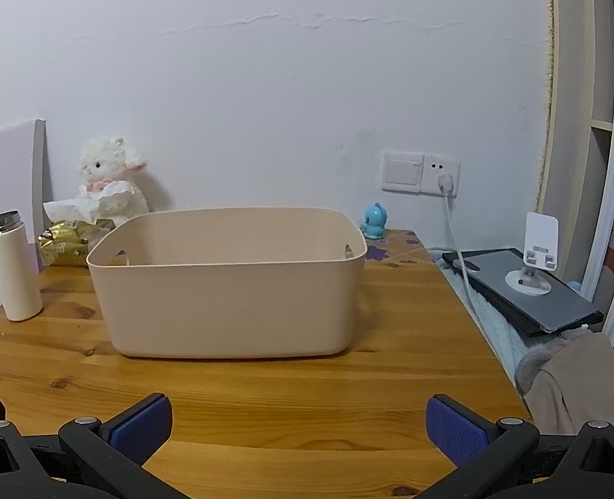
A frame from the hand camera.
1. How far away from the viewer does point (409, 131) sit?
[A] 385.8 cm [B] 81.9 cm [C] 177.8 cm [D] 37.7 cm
B
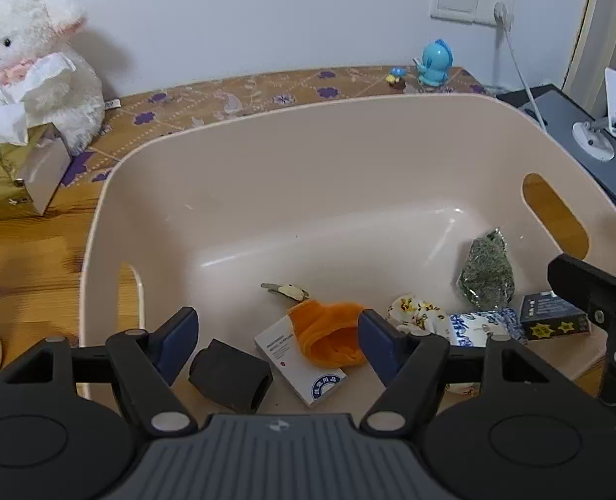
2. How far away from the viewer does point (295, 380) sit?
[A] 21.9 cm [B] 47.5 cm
A
